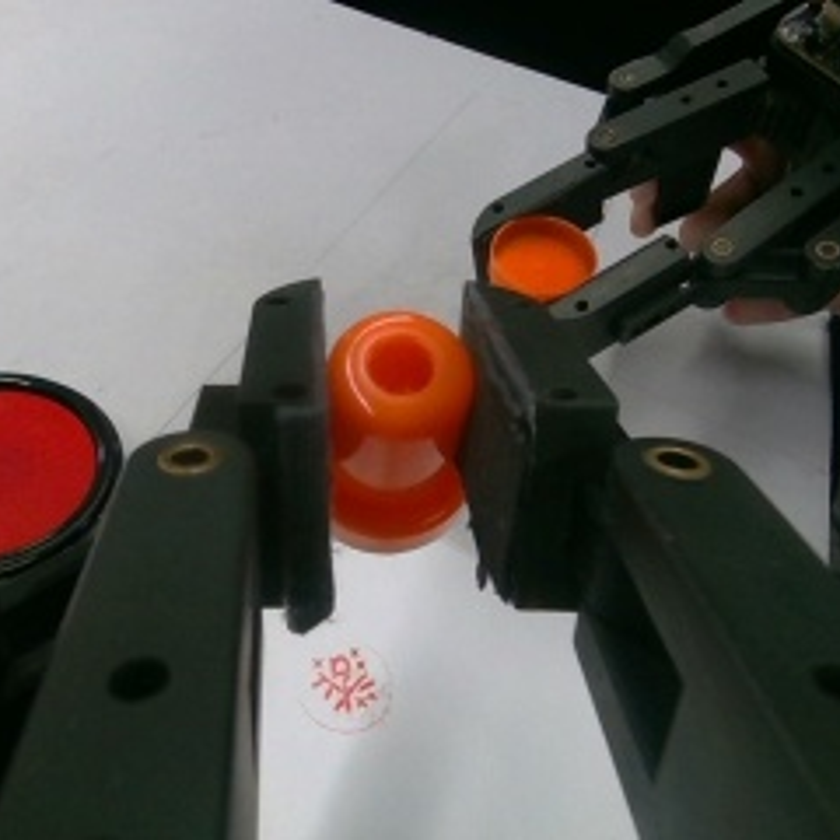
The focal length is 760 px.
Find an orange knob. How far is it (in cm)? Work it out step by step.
Location: (397, 358)
Opposite edges: (400, 313), (400, 547)
Span in pixels = 547 - 313 = 234 px
Physical span ≈ 3.4 cm
Distance from the camera = focal length * physical span / span in pixels = 760 * 3.4 / 234 = 11.0 cm
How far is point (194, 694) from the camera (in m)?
0.052
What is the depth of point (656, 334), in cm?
30.4
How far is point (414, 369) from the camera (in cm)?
10.5
